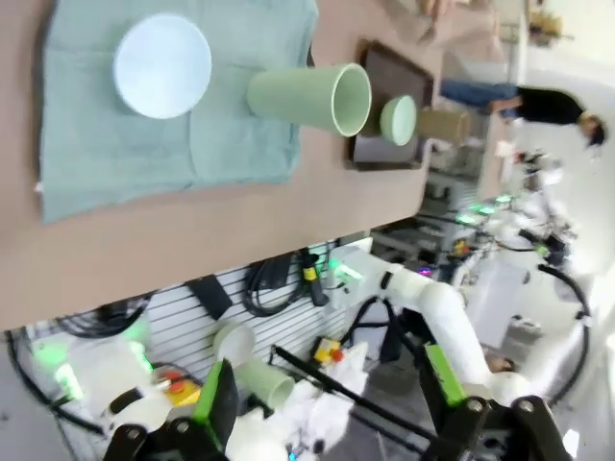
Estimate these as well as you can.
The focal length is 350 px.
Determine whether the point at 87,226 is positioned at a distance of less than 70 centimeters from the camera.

Yep

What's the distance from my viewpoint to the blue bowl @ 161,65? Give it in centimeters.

35.1

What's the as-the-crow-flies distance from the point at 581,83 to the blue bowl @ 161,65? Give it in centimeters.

399.8

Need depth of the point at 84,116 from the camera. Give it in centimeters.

31.0

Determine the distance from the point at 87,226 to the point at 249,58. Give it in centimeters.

32.2

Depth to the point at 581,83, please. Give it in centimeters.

250.0

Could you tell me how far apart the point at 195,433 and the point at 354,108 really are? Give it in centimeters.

43.6

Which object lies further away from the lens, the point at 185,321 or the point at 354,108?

point at 185,321

